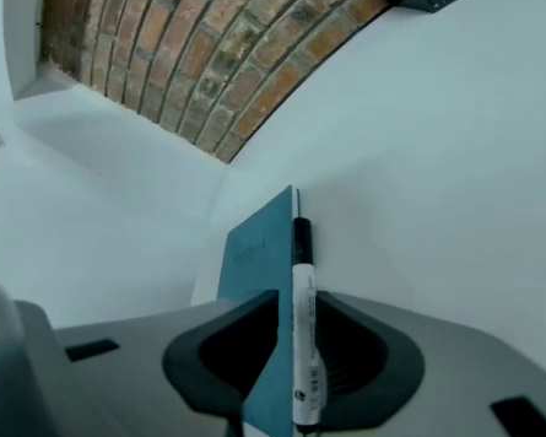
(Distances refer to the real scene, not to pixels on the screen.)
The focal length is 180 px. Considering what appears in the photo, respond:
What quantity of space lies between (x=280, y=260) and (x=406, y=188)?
0.110 m

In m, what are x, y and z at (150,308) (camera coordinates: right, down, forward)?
(-0.322, 0.236, 0.428)

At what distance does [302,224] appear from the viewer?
14.8cm

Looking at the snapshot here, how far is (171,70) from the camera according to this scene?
0.318 metres

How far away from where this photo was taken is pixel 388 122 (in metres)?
0.118

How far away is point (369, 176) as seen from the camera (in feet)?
0.389

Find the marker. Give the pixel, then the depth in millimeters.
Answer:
(303, 312), 117 millimeters

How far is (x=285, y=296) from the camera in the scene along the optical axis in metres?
0.136

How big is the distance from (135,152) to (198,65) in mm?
259

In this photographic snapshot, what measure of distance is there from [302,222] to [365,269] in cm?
6.4

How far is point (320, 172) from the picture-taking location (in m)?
0.168

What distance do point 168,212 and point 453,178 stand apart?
493 mm

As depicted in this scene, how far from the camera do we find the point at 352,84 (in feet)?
0.580

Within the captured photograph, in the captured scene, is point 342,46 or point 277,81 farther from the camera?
point 277,81

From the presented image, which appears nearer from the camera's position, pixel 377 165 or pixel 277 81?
pixel 377 165

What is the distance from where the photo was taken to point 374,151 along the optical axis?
0.121 m

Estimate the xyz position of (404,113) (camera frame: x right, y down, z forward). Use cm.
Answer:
(9.8, -7.9, 10.7)

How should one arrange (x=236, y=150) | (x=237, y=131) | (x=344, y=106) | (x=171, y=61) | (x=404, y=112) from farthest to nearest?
(x=236, y=150)
(x=237, y=131)
(x=171, y=61)
(x=344, y=106)
(x=404, y=112)
